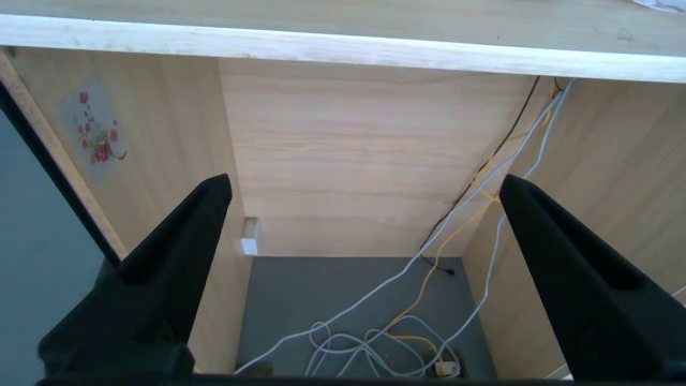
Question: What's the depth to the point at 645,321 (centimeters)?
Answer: The point at 645,321 sits about 7.4 centimeters away.

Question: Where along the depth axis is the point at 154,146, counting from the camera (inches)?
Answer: It's 17.1 inches away.

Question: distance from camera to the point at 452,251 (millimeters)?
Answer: 1180 millimeters from the camera.

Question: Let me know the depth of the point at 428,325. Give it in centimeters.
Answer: The point at 428,325 sits about 105.7 centimeters away.

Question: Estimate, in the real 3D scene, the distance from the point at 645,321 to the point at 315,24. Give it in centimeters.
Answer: About 23.3 centimeters apart.

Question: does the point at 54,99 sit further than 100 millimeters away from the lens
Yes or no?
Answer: Yes

